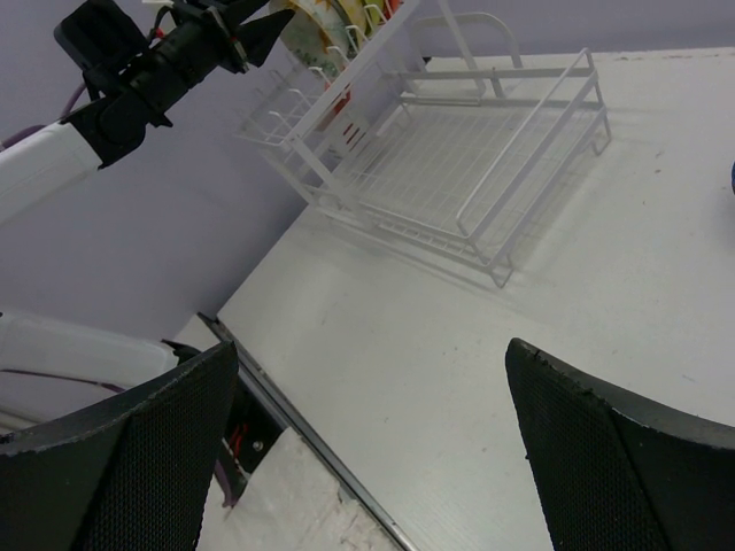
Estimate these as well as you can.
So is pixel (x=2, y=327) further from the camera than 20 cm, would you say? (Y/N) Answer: Y
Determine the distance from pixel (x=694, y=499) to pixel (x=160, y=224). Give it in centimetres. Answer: 85.4 cm
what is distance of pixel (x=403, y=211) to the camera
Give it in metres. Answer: 0.724 m
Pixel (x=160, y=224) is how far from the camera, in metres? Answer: 0.790 m
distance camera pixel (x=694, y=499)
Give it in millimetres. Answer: 61 mm
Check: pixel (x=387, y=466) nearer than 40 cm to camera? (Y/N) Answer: N
